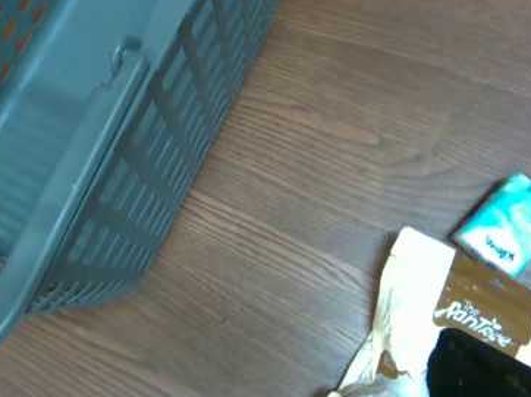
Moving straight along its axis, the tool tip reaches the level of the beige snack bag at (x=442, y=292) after 21 cm.
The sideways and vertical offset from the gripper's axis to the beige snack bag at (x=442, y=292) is 18 cm right and 16 cm down.
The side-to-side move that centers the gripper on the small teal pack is 26 cm right.
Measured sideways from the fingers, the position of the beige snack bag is 18 cm right.
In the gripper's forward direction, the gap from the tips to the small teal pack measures 26 cm.
